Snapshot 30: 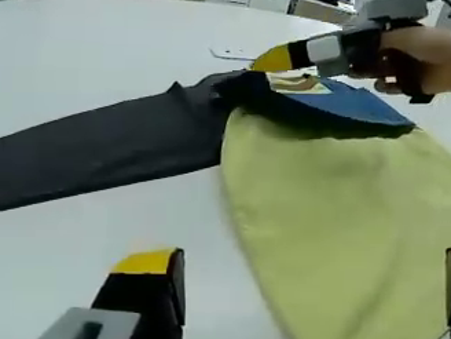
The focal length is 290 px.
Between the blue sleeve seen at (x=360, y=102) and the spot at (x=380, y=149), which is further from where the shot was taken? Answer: blue sleeve seen at (x=360, y=102)
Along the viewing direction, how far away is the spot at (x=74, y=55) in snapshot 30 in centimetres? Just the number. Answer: 41.9
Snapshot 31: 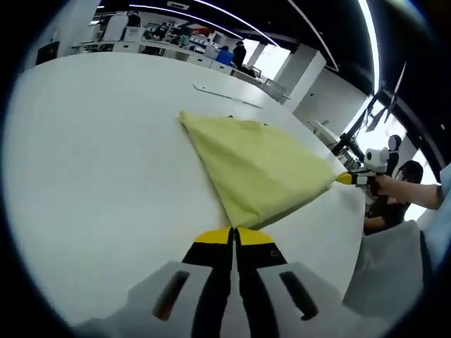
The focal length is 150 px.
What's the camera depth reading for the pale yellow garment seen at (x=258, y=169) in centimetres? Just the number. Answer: 18.9
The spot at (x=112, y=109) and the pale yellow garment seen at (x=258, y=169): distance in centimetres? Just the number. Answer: 24.7
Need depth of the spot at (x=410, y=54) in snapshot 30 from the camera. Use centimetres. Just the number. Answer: 21.0
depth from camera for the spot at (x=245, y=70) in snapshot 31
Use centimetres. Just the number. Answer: 248.1
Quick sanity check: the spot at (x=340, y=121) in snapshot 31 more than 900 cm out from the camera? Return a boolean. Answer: false
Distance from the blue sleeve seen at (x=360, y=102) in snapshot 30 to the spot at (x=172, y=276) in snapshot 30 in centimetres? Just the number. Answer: 43.4
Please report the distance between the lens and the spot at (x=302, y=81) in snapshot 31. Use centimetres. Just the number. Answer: 349.5
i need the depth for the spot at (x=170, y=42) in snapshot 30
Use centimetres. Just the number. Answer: 53.2
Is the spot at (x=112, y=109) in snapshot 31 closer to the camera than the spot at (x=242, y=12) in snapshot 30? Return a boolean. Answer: true
